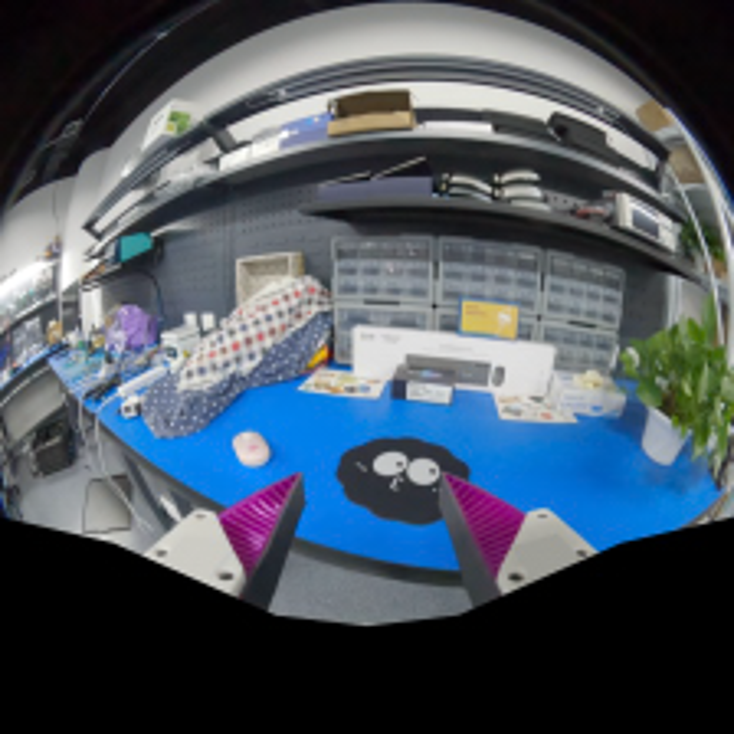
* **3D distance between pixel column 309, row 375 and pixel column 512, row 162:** 92 centimetres
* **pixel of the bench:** column 525, row 470
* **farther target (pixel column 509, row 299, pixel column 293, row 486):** pixel column 509, row 299
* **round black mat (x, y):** column 398, row 476
